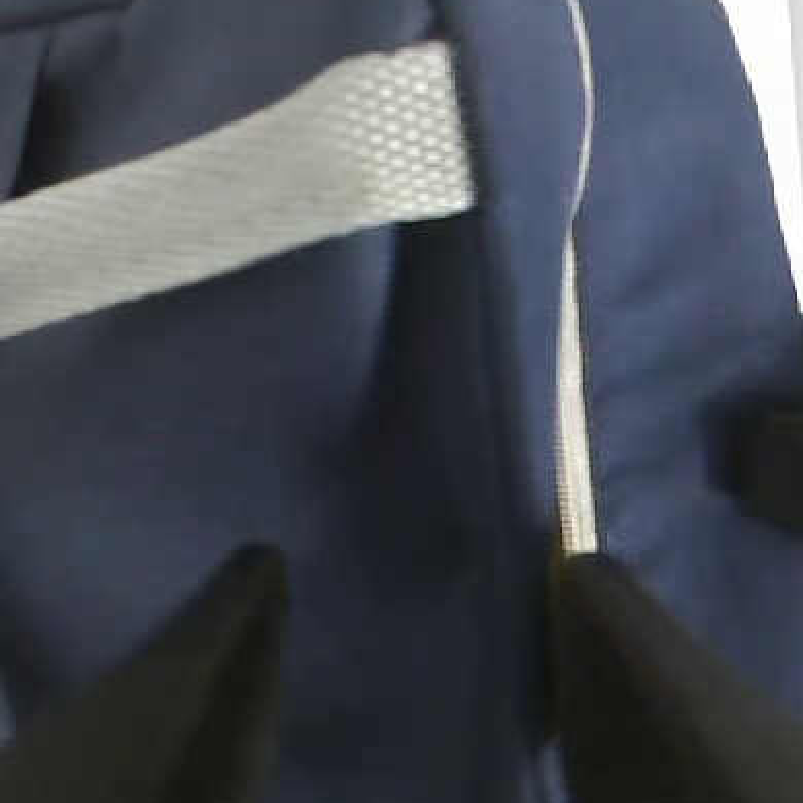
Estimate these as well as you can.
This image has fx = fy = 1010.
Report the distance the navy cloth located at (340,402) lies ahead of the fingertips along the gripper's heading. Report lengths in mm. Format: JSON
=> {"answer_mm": 14}
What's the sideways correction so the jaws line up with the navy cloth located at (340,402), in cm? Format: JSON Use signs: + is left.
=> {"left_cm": 1.1}
